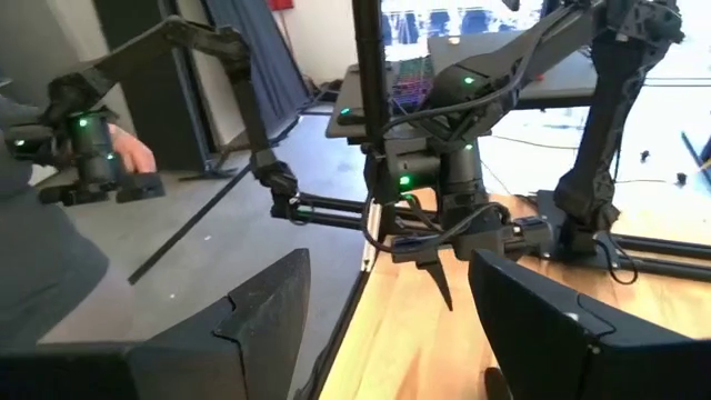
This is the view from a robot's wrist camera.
The camera's distance to the spot at (x=198, y=81) is greater than its distance to the spot at (x=470, y=357) by 2.12 m.
The camera's distance to the spot at (x=319, y=201) is greater than its distance to the spot at (x=616, y=107) by 0.38 m.
The camera's distance to the spot at (x=317, y=40) is greater than its distance to the spot at (x=161, y=132) by 0.84 m.
Looking through the camera, the spot at (x=88, y=35) is about 2.73 m away.
